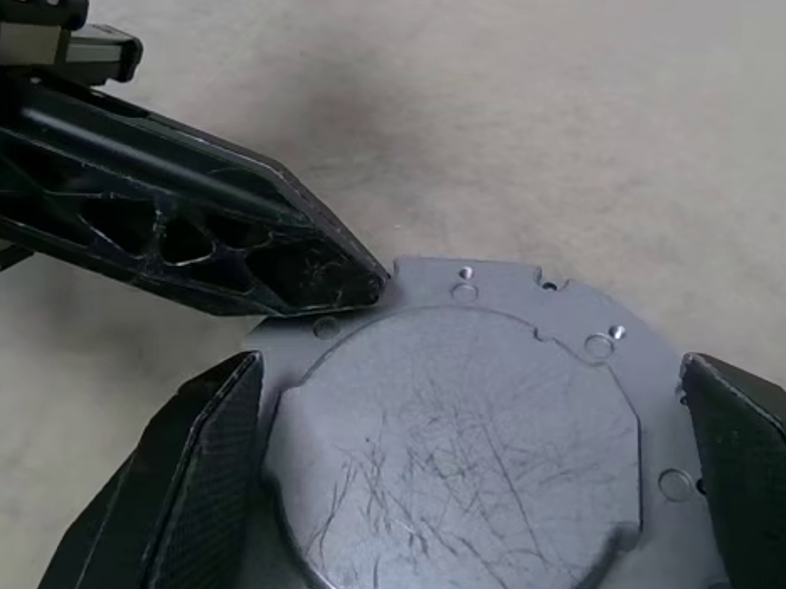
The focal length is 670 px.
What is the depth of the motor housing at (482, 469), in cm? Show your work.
Actual span ≈ 6.2 cm
Edges: (264, 469), (700, 470)
Apparent span = √((700 - 264)² + (470 - 469)²) = 436 px
Depth = focal length · actual span / apparent span = 670 · 6.2 / 436 = 9.5 cm
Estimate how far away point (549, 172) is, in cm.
18.8
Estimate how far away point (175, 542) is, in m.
0.066
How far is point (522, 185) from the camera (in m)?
0.184
